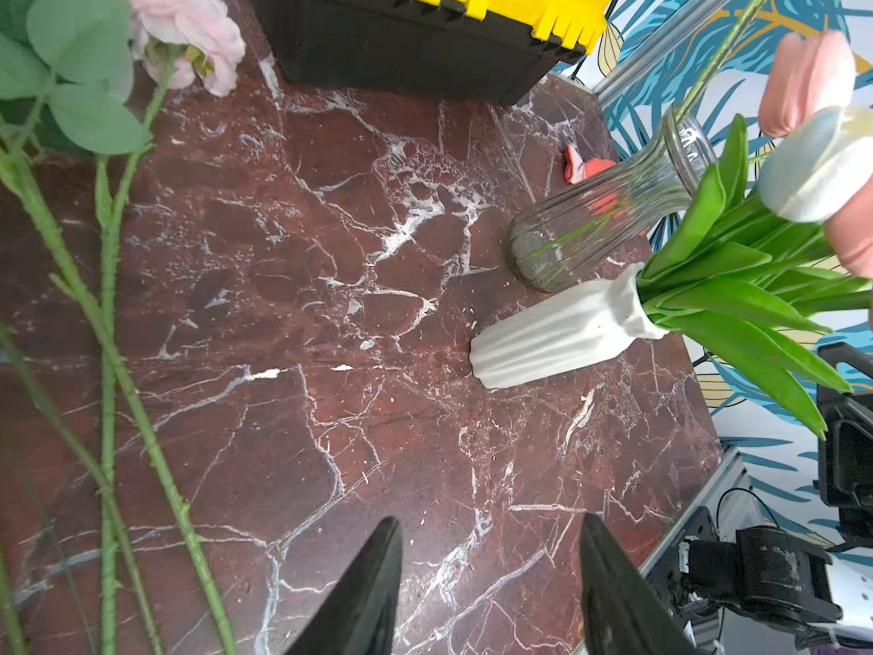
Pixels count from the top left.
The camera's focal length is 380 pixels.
How far forward of the tool tip is the white tulip, along the tool axis? (Unit: cm) Digits only. 8.7
I'm aiming for the white tulip: left or right from here? right
